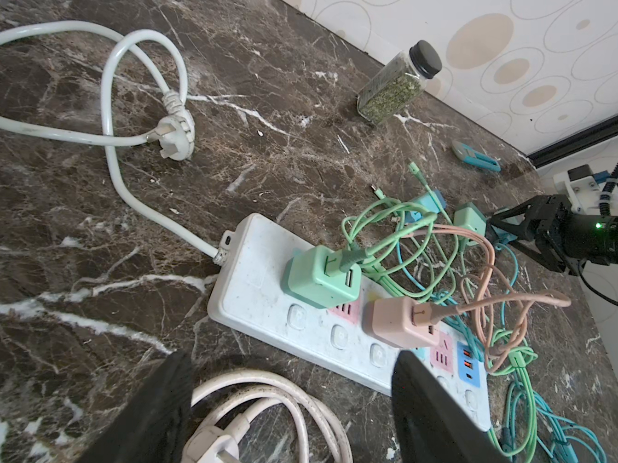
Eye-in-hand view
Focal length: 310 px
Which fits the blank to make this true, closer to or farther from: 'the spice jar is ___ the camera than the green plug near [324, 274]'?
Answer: farther from
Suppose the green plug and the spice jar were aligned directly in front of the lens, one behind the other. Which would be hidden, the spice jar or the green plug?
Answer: the spice jar
